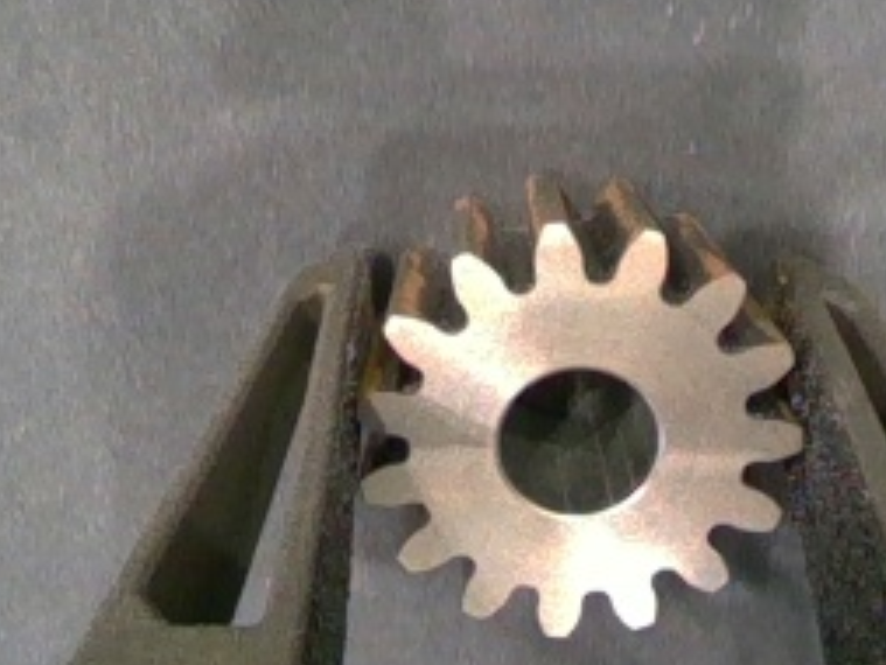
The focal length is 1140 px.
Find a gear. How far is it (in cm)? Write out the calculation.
Pixel: (583, 432)
Endpoints: (539, 621), (636, 195)
Span in pixels = sqrt((636 - 539)^2 + (621 - 195)^2) = 437 px
Actual span: about 4.5 cm
Depth = focal length * actual span / span in pixels = 1140 * 4.5 / 437 = 11.7 cm
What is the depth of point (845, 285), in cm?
11.7
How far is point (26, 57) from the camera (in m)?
0.116
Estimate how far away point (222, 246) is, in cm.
12.3
